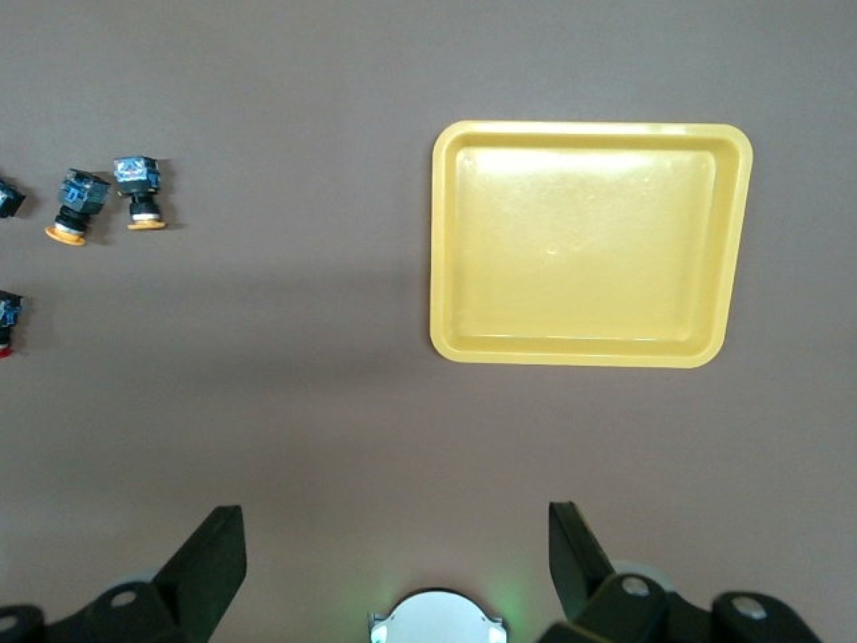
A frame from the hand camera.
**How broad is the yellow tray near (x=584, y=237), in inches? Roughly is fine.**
Just about 13in.

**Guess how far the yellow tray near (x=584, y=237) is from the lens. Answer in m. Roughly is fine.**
0.58m.

